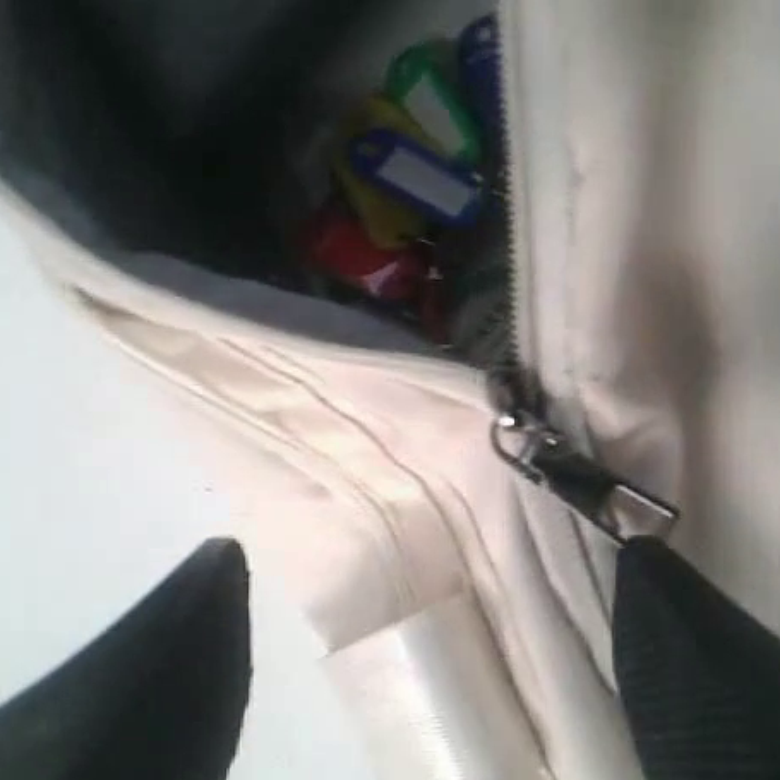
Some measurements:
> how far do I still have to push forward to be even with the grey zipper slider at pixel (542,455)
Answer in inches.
approx. 1.3 in
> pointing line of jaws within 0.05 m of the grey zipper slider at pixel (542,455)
yes
